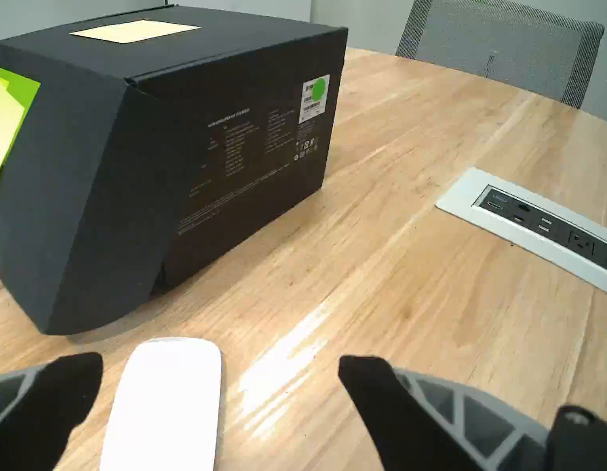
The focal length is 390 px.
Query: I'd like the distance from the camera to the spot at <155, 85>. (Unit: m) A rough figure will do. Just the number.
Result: 0.19
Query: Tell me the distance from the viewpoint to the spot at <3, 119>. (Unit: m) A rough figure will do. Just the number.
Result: 0.24
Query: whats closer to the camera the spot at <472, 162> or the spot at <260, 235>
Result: spot at <260, 235>
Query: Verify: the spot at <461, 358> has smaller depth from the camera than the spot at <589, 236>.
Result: Yes.
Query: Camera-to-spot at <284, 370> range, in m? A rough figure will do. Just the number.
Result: 0.24
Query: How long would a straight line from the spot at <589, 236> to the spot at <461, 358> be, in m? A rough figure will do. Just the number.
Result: 0.25
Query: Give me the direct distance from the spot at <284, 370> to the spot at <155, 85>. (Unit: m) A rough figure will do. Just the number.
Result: 0.18
